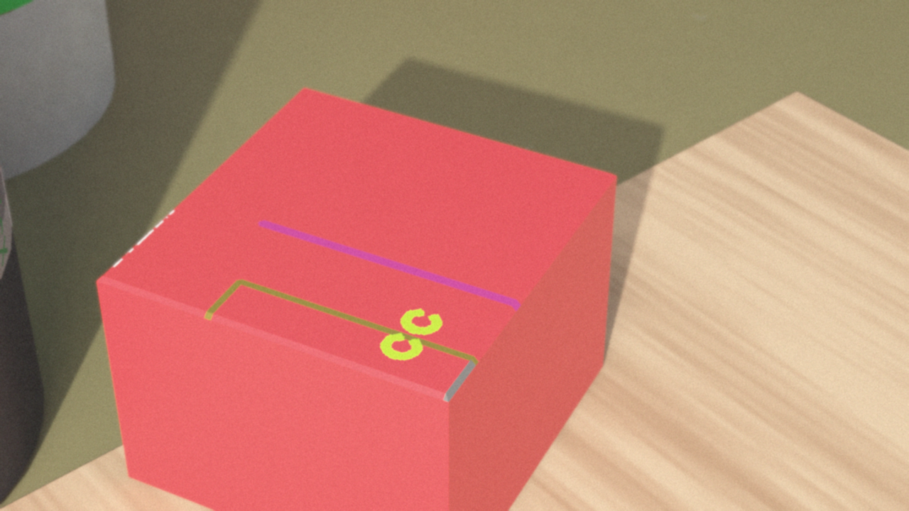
Query: Guess how far the box @ (x=361, y=318) is from the lens. Answer in centimeters. Roughly is fine. Don't use digits.
Result: Twenty-seven centimetres
Query: Tell me how far into the scene the spot at pixel (x=206, y=291) sits, measured from the camera. Answer in centimeters. Roughly is fine. Don't use digits.
Result: Twenty-eight centimetres
Query: So how far is the spot at pixel (x=709, y=242) from the box @ (x=361, y=318) in centimeters? Roughly is fine. Don't use digits.
Result: Twelve centimetres
Query: What is the distance between the camera and the spot at pixel (x=709, y=242) in centimeters? Roughly is fine. Don't use digits.
Result: Thirty-seven centimetres
Query: Next, the distance between the spot at pixel (x=51, y=502) and the spot at pixel (x=711, y=94). Answer in centimeters. Roughly is fine. Don't use digits.
Result: Nineteen centimetres
